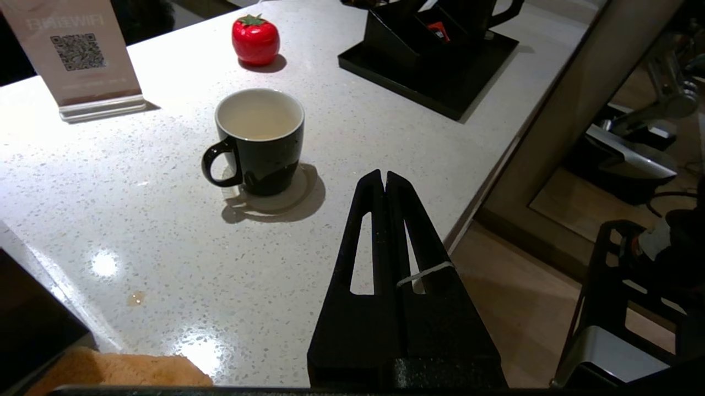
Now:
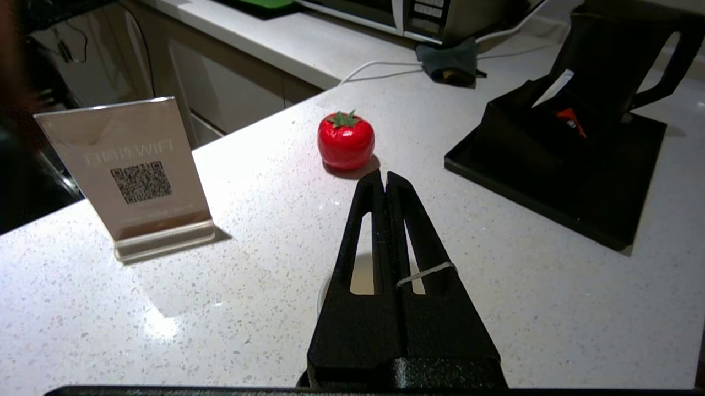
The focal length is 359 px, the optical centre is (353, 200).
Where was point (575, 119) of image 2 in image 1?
[443, 30]
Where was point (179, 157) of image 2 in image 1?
[109, 31]
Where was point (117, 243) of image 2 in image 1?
[61, 108]
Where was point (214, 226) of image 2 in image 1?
[144, 100]
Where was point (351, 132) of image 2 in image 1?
[258, 30]
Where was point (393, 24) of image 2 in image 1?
out of view
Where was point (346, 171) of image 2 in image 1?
[257, 66]
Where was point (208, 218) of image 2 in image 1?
[139, 92]
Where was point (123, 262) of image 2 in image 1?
[68, 122]
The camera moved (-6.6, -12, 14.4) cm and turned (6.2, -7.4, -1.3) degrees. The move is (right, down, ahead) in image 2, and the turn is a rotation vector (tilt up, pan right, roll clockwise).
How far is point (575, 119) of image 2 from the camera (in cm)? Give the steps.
Same point in image 1: (443, 30)
Lens distortion: small
With the camera's turn undone = (443, 30) rotated by (-6.2, 7.4, 1.3) degrees = (492, 72)
Parallax in x = 492 - 575 = -83 px
Pixels from centre = 492 - 353 = 139 px
Depth = (focal length × move right - pixels from centre × move ahead) / parallax = (359 × (-6.6) - 139 × 14.4) / (-83) = (-2369.4 - 2001.6) / (-83) = -4371 / (-83) = 52.7 cm
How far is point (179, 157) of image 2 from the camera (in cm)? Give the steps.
Same point in image 1: (109, 31)
Lens distortion: small
With the camera's turn undone = (109, 31) rotated by (-6.2, 7.4, 1.3) degrees = (183, 82)
Parallax in y = 82 - 157 = -75 px
Pixels from centre = 82 - 200 = -118 px
Depth = (focal length × move down - pixels from centre × move ahead) / parallax = (359 × (-12) - (-118) × 14.4) / (-75) = (-4308 - (-1699.2)) / (-75) = -2608.8 / (-75) = 34.8 cm
